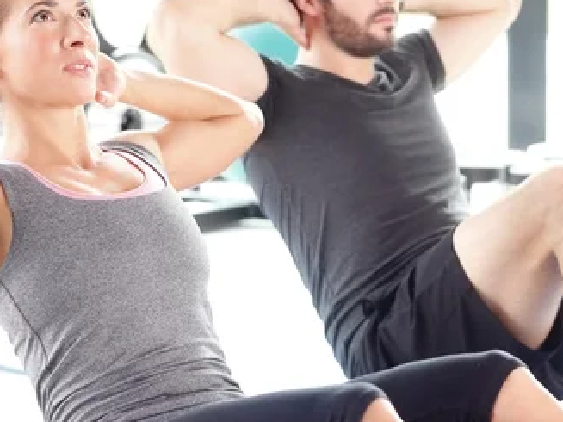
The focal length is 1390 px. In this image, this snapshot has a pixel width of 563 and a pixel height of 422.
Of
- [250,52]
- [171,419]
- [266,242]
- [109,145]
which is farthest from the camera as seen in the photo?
[266,242]

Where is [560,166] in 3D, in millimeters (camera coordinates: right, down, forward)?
(418, -67, 2086)

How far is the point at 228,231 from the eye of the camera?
506 centimetres

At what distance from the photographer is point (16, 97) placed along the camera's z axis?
75.5 inches

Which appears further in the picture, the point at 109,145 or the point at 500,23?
the point at 500,23

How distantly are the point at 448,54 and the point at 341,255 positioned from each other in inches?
23.1

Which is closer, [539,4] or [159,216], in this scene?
[159,216]

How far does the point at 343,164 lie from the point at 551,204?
1.56 feet

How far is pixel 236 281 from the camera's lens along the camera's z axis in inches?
163

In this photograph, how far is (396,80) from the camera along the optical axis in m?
2.61

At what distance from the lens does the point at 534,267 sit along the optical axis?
211 centimetres

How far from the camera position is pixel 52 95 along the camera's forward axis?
1879 millimetres

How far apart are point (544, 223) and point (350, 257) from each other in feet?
1.37

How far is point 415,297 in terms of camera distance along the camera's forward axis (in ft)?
7.38

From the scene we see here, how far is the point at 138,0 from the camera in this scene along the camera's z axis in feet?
24.7

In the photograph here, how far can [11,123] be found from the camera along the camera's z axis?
1.94 metres

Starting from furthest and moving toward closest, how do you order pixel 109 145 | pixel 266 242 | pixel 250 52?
pixel 266 242 > pixel 250 52 > pixel 109 145

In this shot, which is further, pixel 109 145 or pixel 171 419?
pixel 109 145

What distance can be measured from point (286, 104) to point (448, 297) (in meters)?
0.50

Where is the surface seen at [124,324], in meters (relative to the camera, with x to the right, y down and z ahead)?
(-0.20, 0.14, 1.77)

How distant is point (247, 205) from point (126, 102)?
10.1 feet

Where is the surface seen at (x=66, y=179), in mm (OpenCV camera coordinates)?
(-291, -42, 1880)

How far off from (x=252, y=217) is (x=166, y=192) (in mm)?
3325
